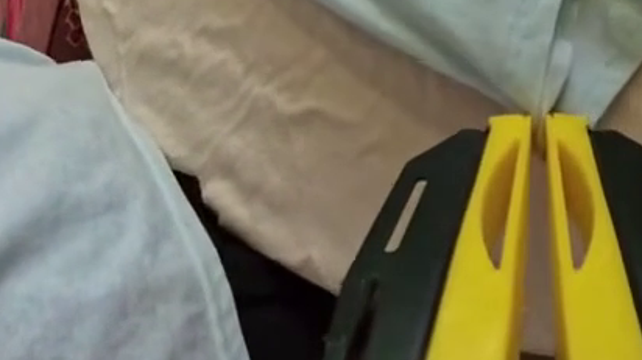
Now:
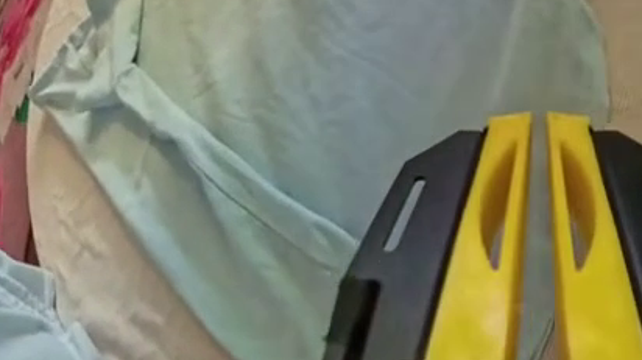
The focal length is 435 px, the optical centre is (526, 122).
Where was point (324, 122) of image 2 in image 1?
out of view
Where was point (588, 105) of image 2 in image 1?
out of view
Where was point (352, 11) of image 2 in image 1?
out of view
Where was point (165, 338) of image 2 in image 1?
[243, 40]
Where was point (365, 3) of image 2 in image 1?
out of view
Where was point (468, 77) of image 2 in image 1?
out of view
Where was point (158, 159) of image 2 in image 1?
out of view
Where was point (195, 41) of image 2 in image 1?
out of view
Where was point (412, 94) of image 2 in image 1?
out of view
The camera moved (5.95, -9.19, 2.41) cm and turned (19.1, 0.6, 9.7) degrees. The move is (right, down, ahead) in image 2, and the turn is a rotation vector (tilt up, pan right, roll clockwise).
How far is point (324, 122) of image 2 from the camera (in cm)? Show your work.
Same point in image 1: out of view, so can't triangulate
Depth ~ 24.5 cm
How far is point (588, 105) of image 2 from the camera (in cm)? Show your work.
Same point in image 1: out of view, so can't triangulate
Depth ~ 22.2 cm
